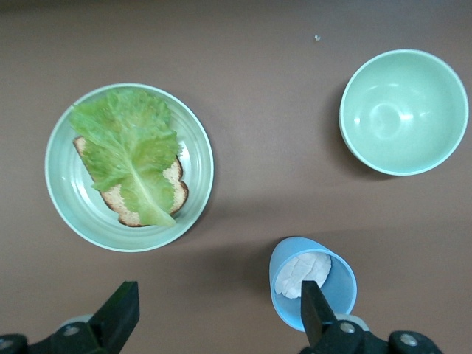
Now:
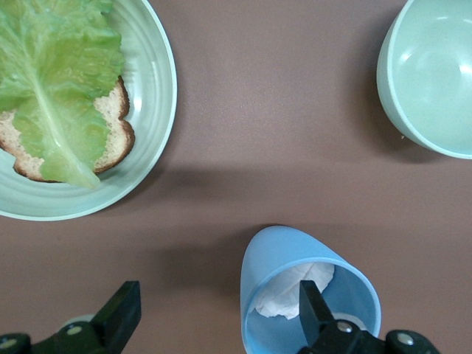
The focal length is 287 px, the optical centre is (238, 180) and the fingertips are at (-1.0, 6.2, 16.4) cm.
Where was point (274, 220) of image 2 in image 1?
[288, 233]
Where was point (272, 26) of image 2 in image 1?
[267, 105]
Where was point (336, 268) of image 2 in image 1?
[331, 259]
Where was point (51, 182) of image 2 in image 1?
[142, 226]
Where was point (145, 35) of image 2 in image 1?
[188, 125]
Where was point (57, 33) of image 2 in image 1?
[142, 138]
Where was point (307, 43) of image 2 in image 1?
[292, 111]
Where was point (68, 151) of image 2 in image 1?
[156, 206]
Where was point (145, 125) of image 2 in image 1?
[194, 181]
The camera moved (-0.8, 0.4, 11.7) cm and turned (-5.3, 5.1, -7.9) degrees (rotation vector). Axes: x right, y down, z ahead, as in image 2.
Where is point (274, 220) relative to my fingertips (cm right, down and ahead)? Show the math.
Match in image 1: (288, 233)
Lens distortion: small
With the camera's turn undone = (288, 233) rotated by (5.3, -5.1, 7.9) degrees = (256, 210)
Shift in x = 256 - 274 = -18 px
Pixels from centre = 256 - 238 = 18 px
Depth = (focal length * move right - pixels from centre * move ahead) / shift = (287 * (-0.8) - 18 * 11.7) / (-18) = (-229.6 - 210.6) / (-18) = -440.2 / (-18) = 24.5 cm
Right of the camera = (x - centre x) * depth / focal length = (274 - 238) * 24.5 / 287 = 3.1 cm
Down from the camera = (y - centre y) * depth / focal length = (220 - 180) * 24.5 / 287 = 3.4 cm
From the fingertips = (right, down, depth) - fingertips = (3.1, 3.4, 24.5) - (-1.0, 6.2, 16.4) = (4.1, -2.8, 8.1) cm
Would the fingertips close on that exact spot? no
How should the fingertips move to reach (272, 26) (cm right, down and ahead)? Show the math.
Match in image 1: (267, 105)
Lens distortion: small
With the camera's turn undone = (267, 105) rotated by (5.3, -5.1, 7.9) degrees = (254, 80)
Shift in y = 80 - 26 = 54 px
Pixels from centre = 80 - 180 = -100 px
Depth = (focal length * move down - pixels from centre * move ahead) / shift = (287 * 0.4 - (-100) * 11.7) / 54 = (114.8 - (-1170)) / 54 = 1284.8 / 54 = 23.8 cm
Right of the camera = (x - centre x) * depth / focal length = (272 - 238) * 23.8 / 287 = 2.8 cm
Down from the camera = (y - centre y) * depth / focal length = (26 - 180) * 23.8 / 287 = -12.8 cm
From the fingertips = (right, down, depth) - fingertips = (2.8, -12.8, 23.8) - (-1.0, 6.2, 16.4) = (3.8, -19.0, 7.4) cm
Would the fingertips close on that exact spot? no
